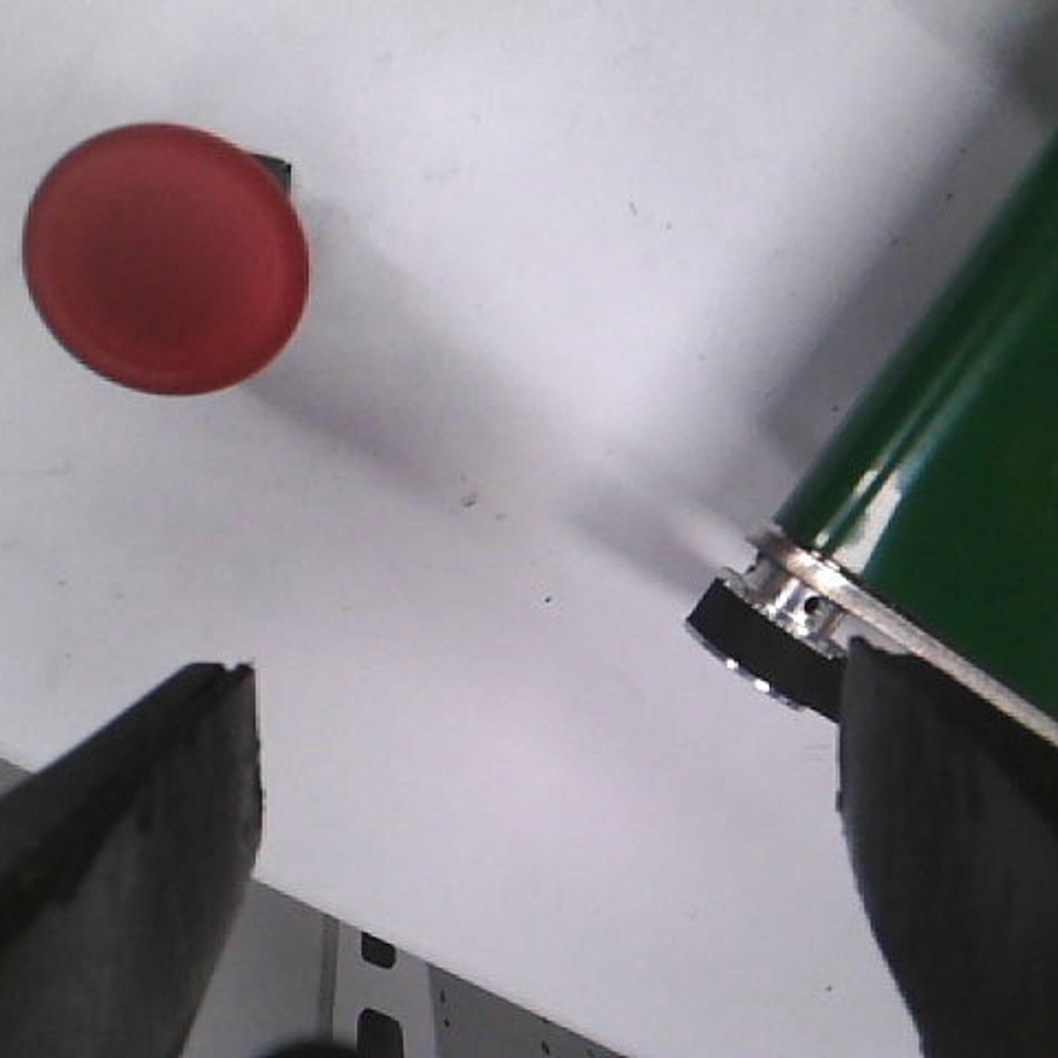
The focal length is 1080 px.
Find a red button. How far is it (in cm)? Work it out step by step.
Position in the image: (164, 241)
Endpoints: (73, 353), (260, 166)
Span in pixels = √((260 - 73)² + (353 - 166)²) = 264 px
True span ≈ 3.7 cm
Distance = focal length · true span / span in pixels = 1080 · 3.7 / 264 = 15.1 cm
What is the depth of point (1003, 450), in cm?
19.6
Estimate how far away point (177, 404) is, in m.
0.231
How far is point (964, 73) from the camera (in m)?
0.249
